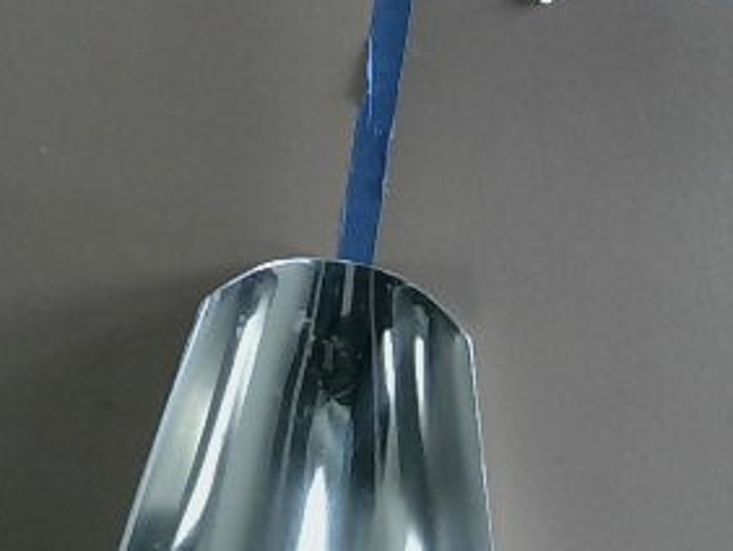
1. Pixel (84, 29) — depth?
0.323 m.
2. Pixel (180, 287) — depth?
0.329 m.
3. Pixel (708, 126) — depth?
0.324 m.
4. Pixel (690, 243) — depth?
0.327 m.
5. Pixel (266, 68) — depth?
0.323 m.
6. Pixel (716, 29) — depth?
0.322 m.
